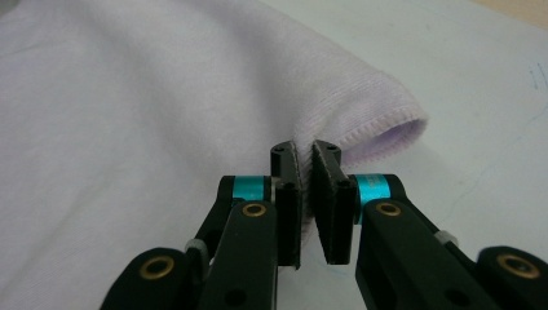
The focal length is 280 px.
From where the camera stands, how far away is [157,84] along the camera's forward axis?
197mm

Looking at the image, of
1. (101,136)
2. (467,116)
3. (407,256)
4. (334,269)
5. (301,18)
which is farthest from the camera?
(301,18)

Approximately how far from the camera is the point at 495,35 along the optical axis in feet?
0.600

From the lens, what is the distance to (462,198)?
136 millimetres

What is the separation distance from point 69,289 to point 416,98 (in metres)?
0.214

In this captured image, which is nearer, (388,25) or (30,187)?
(30,187)

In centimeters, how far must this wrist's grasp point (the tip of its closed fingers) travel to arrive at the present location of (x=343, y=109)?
3.5

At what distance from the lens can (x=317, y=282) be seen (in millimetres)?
127

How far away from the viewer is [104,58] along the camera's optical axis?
225 mm

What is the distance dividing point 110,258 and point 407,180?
157mm

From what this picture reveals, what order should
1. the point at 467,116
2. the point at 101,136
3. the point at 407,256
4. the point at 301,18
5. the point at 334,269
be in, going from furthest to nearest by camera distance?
1. the point at 301,18
2. the point at 101,136
3. the point at 467,116
4. the point at 334,269
5. the point at 407,256

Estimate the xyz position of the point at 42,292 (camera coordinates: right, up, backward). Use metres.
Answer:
(-0.114, -0.068, -0.138)

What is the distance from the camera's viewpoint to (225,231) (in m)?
0.063

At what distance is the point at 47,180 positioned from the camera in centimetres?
17.1

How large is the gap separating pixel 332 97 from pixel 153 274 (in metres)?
0.099

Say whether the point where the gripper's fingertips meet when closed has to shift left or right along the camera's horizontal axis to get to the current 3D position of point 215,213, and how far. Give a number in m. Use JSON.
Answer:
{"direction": "left", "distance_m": 0.025}

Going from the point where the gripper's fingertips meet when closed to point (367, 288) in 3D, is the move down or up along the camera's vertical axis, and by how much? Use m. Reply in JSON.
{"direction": "down", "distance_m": 0.027}

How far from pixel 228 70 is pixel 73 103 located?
0.385ft

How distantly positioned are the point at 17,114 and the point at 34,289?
137mm

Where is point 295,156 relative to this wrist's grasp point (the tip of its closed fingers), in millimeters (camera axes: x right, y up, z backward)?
(-1, 6, 13)

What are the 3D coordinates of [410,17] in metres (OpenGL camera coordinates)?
(0.099, 0.099, -0.202)

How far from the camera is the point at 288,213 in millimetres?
80

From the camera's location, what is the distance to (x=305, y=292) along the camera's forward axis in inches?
4.92

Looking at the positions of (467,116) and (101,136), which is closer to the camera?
(467,116)

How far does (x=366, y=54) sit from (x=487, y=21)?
8.6 centimetres

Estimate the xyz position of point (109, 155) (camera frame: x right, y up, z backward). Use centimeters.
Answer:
(-10.3, -0.1, -17.5)

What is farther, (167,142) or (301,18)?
(301,18)
